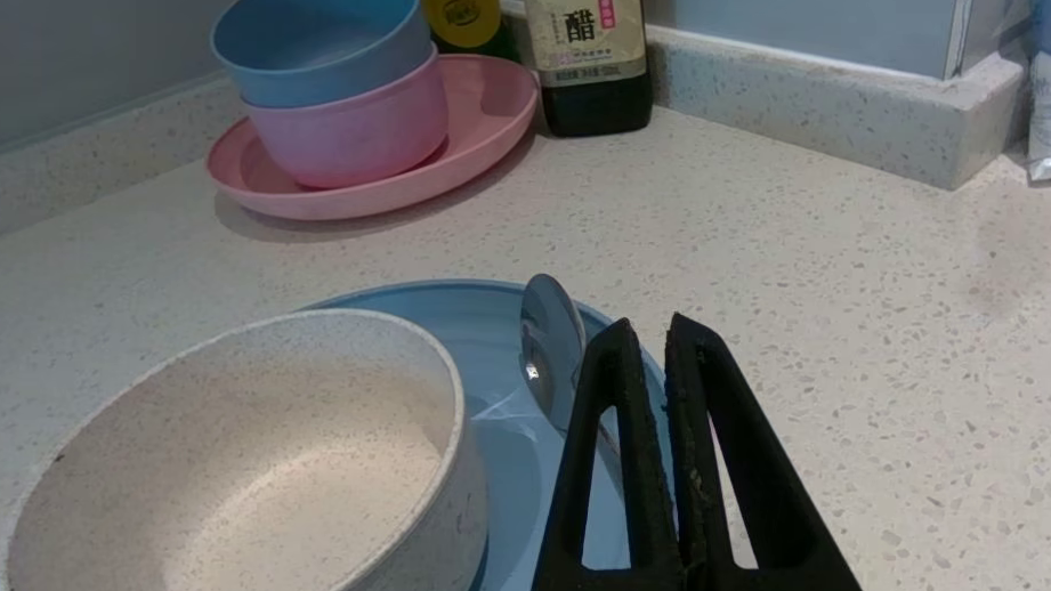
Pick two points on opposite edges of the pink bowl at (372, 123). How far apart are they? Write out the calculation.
Actual size ≈ 10.0 cm
Opposite edges: (270, 154), (446, 102)
Size in pixels = √((446 − 270)² + (154 − 102)²) = 184 px
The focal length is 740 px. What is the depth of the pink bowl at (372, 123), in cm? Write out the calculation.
Depth = focal length × actual size / size in pixels = 740 × 10.0 / 184 = 40.2 cm
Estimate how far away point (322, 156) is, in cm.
39.3
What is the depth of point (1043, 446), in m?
0.224
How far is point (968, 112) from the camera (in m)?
0.320
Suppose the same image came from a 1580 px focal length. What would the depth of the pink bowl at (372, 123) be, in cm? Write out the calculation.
Depth = focal length × actual size / size in pixels = 1580 × 10.0 / 184 = 85.9 cm
